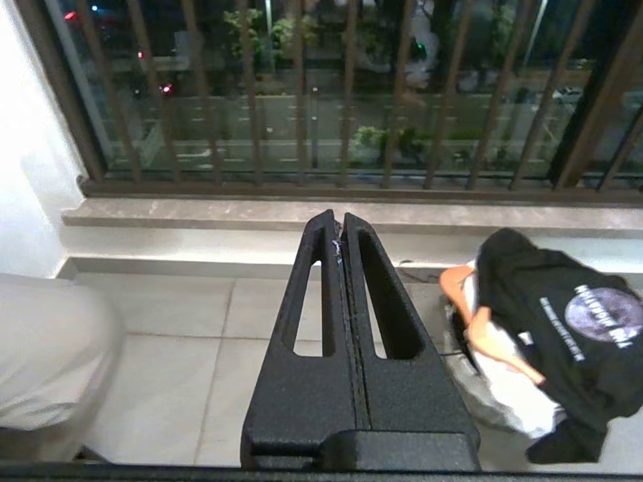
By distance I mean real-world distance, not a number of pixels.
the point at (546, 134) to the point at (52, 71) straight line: 1362 millimeters
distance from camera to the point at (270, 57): 1090 millimeters
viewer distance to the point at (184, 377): 1242 millimeters
